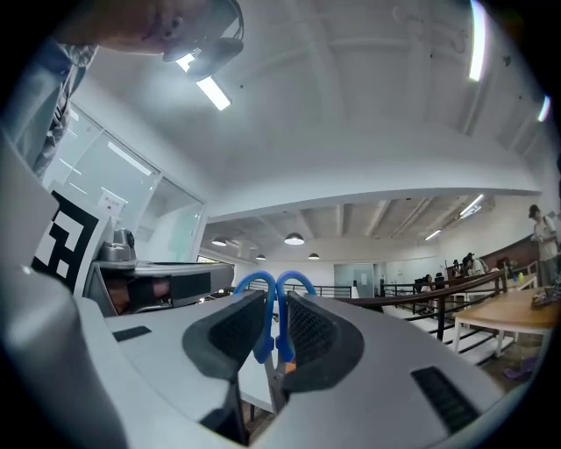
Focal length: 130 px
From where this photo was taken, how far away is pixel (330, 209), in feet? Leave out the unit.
15.4
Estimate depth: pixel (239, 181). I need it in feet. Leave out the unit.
8.1
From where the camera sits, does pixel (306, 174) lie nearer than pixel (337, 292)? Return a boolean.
true
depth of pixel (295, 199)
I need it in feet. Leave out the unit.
5.8
